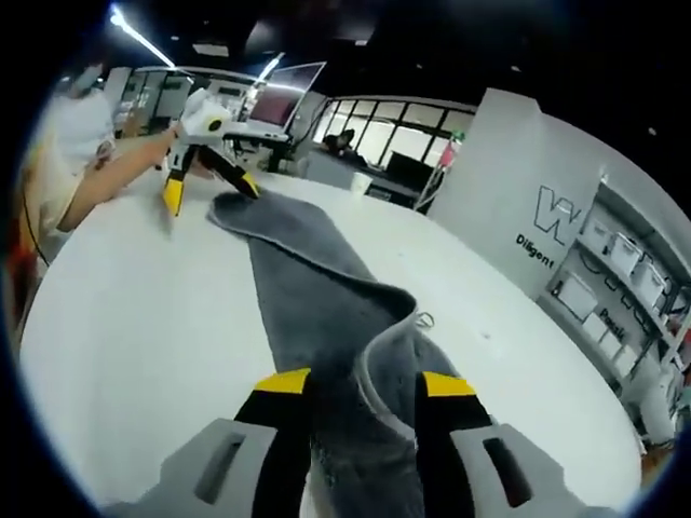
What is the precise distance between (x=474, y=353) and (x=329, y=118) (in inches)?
284.41

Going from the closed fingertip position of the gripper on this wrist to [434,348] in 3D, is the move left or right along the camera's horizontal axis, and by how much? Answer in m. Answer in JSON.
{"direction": "right", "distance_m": 0.076}

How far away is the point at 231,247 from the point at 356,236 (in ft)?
0.855

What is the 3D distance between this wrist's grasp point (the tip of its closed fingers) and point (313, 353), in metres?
0.068

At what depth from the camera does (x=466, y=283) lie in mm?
512

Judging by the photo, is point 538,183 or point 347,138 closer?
point 538,183

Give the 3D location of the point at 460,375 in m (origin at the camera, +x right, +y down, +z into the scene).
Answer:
(0.120, 0.123, 0.227)

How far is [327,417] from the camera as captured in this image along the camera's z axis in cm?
12.8

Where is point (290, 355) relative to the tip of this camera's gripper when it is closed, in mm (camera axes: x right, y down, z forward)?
(-64, 14, 40)

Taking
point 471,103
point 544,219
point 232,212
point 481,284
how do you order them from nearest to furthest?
point 232,212, point 481,284, point 544,219, point 471,103

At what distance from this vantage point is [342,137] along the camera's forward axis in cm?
278.3

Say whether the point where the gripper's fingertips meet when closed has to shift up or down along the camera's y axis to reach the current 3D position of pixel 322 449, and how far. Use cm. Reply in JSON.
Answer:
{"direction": "down", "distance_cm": 6.0}

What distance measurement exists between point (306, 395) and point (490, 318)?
42.2 cm

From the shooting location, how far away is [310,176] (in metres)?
2.657

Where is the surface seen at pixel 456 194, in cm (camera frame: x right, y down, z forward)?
(121.4, -91.5, 252.9)

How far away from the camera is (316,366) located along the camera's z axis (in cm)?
16.5

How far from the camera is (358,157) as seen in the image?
8.787ft

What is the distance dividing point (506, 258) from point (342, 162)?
2.141 metres

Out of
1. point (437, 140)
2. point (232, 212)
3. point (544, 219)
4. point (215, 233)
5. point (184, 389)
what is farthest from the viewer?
point (437, 140)

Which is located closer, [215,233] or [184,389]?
[184,389]

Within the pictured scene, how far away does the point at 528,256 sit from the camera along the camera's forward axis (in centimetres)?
195.0

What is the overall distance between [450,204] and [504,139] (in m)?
1.121

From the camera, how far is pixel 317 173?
2.532 metres

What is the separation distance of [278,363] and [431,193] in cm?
281.9

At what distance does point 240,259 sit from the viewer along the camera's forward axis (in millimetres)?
251

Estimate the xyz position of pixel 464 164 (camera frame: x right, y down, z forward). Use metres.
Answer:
(1.317, -1.285, 2.379)
